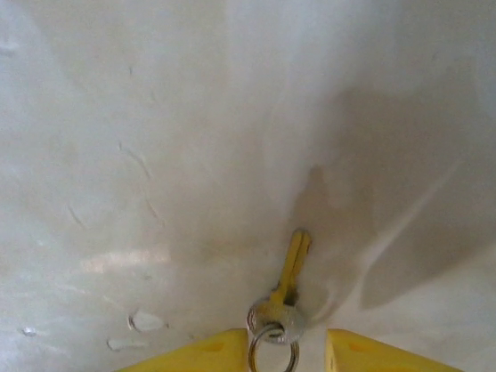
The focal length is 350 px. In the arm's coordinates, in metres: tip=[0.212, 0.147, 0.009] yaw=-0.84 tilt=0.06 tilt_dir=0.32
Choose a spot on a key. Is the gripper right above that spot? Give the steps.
Key: at (276, 310)
Going straight down, the gripper lands at: (287, 342)
Gap right in the image: about -0.003 m
Gap up in the image: about 0.010 m
Image right, in the arm's axes = (cos(yaw), sin(yaw)) = (cos(-0.84), sin(-0.84)) = (0.667, -0.745)
Image up, in the arm's axes = (-sin(yaw), cos(yaw)) = (0.745, 0.667)
Move = gap right * image right + gap up * image up = -0.003 * (0.667, -0.745) + 0.010 * (0.745, 0.667) = (0.005, 0.009) m
Target = tip + move = (0.212, 0.147) + (0.005, 0.009) = (0.217, 0.156) m
Distance to move = sqrt(0.005^2 + 0.009^2) = 0.010 m
Lined up (within 0.02 m)? 0.010 < 0.02, so yes
